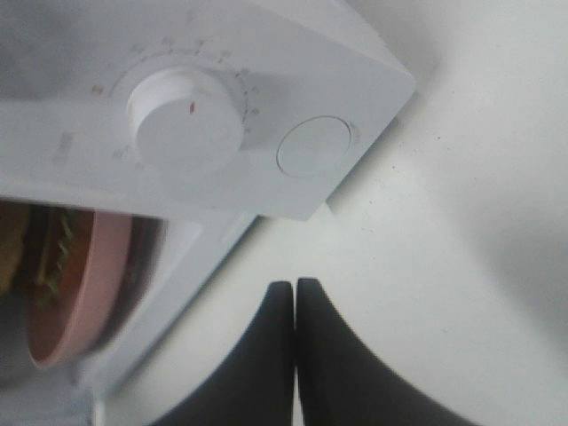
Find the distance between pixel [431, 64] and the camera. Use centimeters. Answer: 20.2 centimeters
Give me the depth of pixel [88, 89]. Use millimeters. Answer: 138 millimeters
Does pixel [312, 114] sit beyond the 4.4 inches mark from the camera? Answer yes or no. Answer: yes
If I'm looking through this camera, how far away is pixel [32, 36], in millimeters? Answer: 123 millimeters
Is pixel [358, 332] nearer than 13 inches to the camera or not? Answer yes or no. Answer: yes
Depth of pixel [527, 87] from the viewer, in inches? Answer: 6.4 inches
